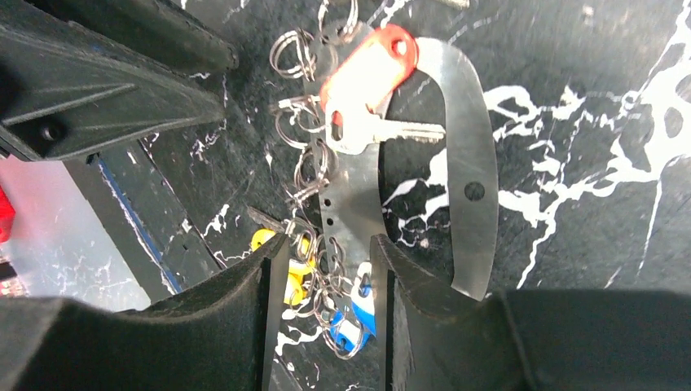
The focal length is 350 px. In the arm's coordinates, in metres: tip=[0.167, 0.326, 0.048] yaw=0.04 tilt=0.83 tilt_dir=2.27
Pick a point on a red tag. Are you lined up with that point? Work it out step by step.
Red tag: at (377, 67)
Spot straight below the gripper: (362, 222)
Offset right in the image ≈ 0.010 m
Offset up in the image ≈ 0.071 m
Image right, in the arm's axes = (cos(yaw), sin(yaw)) = (cos(0.04), sin(0.04)) = (0.999, 0.040)
Image up, in the arm's axes = (-sin(yaw), cos(yaw)) = (-0.040, 0.999)
Move = offset right * image right + offset up * image up = 0.010 * (0.999, 0.040) + 0.071 * (-0.040, 0.999) = (0.007, 0.071) m
Target = tip + move = (0.167, 0.326) + (0.007, 0.071) = (0.174, 0.397) m
Distance to move = sqrt(0.007^2 + 0.071^2) = 0.071 m
Lined up (within 0.02 m)? 0.071 >= 0.02, so no
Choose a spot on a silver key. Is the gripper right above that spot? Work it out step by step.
Silver key: at (366, 129)
Spot straight below the gripper: (362, 222)
Offset right in the image ≈ 0.005 m
Offset up in the image ≈ 0.045 m
Image right, in the arm's axes = (cos(yaw), sin(yaw)) = (cos(0.04), sin(0.04)) = (0.999, 0.040)
Image up, in the arm's axes = (-sin(yaw), cos(yaw)) = (-0.040, 0.999)
Move = offset right * image right + offset up * image up = 0.005 * (0.999, 0.040) + 0.045 * (-0.040, 0.999) = (0.003, 0.045) m
Target = tip + move = (0.167, 0.326) + (0.003, 0.045) = (0.170, 0.371) m
Distance to move = sqrt(0.003^2 + 0.045^2) = 0.045 m
Lined up (within 0.02 m)? 0.045 >= 0.02, so no
